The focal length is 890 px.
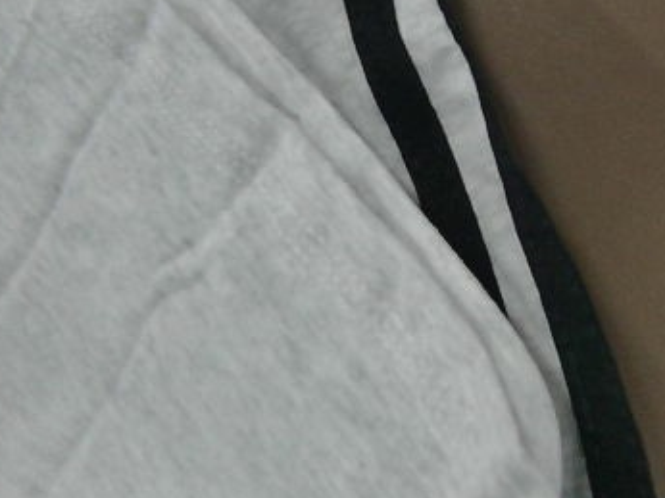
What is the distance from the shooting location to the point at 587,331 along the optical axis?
197mm

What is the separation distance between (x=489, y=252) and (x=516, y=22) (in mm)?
53

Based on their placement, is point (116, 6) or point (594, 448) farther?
point (116, 6)

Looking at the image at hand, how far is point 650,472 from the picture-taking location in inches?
8.16

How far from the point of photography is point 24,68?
0.729 feet

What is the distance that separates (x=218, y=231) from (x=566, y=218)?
82 mm

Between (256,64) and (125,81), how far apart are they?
0.032 meters

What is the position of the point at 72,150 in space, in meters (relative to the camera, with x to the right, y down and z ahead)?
(-0.063, -0.024, 0.223)

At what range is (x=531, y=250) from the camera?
201 mm

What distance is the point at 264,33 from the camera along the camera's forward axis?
208mm

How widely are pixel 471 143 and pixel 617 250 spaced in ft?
0.136

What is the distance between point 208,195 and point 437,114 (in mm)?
57

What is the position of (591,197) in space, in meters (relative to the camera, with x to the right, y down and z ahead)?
(0.059, -0.012, 0.197)

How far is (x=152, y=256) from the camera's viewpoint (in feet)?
0.728

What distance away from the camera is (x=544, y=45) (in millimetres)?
193

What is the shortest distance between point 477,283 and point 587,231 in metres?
0.028

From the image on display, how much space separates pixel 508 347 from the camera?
194 mm

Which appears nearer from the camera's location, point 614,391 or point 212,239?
point 614,391

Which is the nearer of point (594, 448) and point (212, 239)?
point (594, 448)

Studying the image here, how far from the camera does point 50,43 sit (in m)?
0.219

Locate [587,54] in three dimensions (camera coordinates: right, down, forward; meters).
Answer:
(0.057, -0.043, 0.191)
